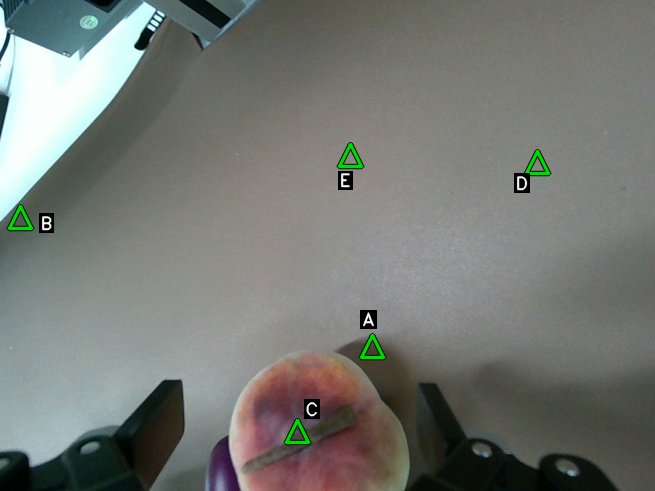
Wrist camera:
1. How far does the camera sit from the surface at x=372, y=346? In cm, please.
20.7cm
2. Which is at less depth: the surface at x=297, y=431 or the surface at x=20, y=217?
the surface at x=297, y=431
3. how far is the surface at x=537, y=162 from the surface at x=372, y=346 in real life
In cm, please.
11.9cm
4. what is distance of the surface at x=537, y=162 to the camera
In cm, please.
17.4cm
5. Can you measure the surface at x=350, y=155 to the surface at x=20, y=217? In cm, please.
38.1cm
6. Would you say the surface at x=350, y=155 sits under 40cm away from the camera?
yes
